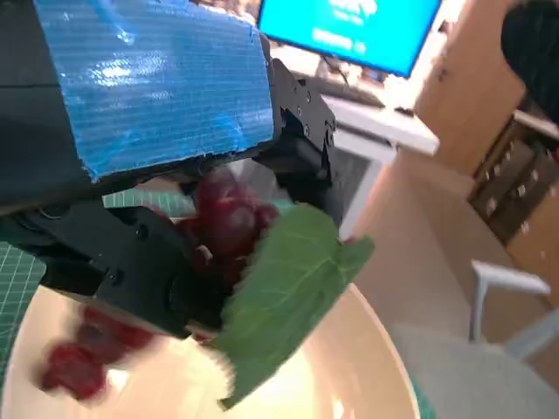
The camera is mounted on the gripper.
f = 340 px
Query: Give the pixel coordinates of a plate. (Use "None" if it's out of view.)
Result: x=349, y=367
